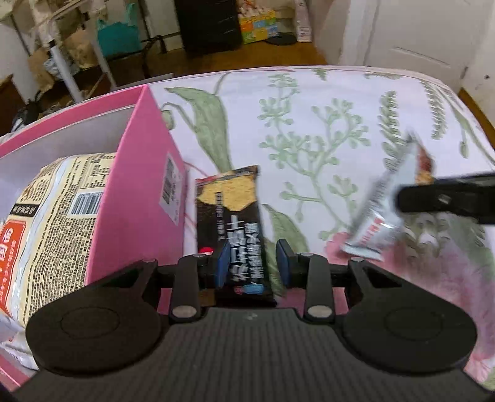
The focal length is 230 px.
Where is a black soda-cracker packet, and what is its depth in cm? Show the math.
Position in the image: (227, 210)
Edge pixels: (197, 242), (262, 234)
Size in the image = √((262 - 197)² + (242 - 234)²) = 65 px
Actual size ≈ 5.2 cm
Depth = focal length × actual size / size in the image = 230 × 5.2 / 65 = 18.4 cm
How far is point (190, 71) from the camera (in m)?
1.16
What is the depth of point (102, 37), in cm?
86.6
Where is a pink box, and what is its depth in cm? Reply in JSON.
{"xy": [136, 226], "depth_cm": 10.9}
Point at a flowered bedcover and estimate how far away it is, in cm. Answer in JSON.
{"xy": [322, 130], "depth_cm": 24.5}
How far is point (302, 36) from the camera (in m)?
1.30
